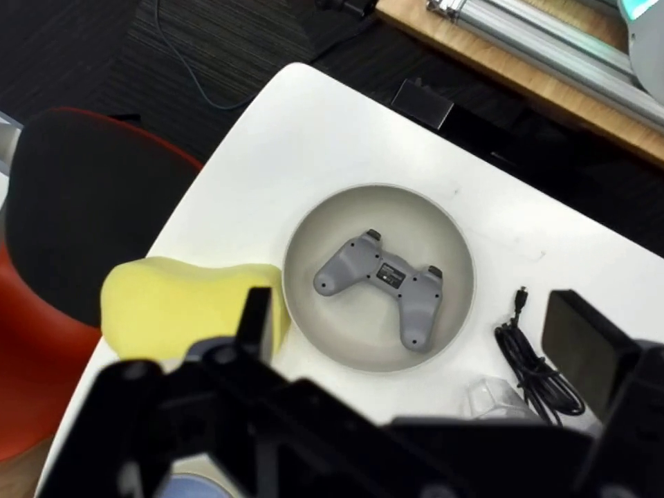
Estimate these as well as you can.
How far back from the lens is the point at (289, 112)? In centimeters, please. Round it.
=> 63 cm
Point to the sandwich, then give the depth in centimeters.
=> not in view
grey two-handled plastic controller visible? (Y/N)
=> Y
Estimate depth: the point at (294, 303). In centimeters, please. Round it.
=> 62 cm
